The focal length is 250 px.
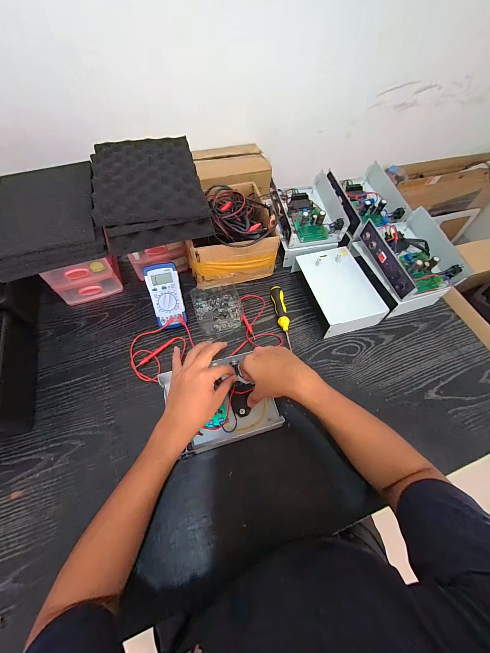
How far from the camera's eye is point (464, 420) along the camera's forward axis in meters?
0.514

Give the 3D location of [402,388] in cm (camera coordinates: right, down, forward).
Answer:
(33.3, 13.0, 53.7)

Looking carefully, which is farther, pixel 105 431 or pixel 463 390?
pixel 463 390

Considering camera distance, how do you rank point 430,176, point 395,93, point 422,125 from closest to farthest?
point 395,93 → point 422,125 → point 430,176

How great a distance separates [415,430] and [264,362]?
1.161 ft

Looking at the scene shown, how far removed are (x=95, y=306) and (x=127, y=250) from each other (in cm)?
22.0

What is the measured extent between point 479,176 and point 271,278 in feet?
5.042

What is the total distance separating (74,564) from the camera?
12.16 inches

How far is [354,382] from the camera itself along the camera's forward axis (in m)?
0.538

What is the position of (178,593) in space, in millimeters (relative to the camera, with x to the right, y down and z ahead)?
(-94, 377, 359)

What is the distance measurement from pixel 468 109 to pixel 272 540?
182.3cm

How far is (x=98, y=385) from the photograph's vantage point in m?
0.522

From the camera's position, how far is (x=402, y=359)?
0.565 metres

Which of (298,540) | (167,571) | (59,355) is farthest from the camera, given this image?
(59,355)

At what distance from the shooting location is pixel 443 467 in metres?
0.477

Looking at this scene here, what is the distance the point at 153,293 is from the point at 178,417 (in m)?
0.288

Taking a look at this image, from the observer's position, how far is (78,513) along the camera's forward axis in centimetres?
41.4

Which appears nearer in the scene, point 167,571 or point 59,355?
point 167,571

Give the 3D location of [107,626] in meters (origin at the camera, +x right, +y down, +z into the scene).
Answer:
(-0.149, 0.326, 0.276)

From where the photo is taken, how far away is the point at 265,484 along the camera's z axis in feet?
1.489

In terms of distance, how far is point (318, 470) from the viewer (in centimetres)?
46.1

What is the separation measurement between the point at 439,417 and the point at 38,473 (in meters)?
0.761

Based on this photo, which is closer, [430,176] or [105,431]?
[105,431]
